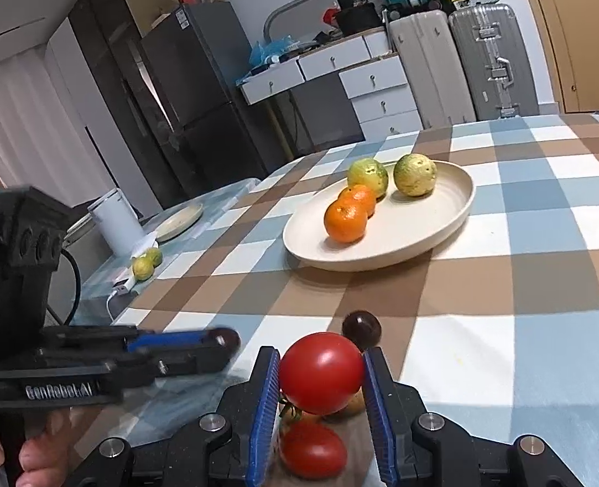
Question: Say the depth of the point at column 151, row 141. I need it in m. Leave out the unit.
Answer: 2.66

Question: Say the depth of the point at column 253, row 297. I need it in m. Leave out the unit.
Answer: 0.33

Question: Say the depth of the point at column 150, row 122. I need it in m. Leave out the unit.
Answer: 2.54

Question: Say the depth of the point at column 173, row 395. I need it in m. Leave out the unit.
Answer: 0.25

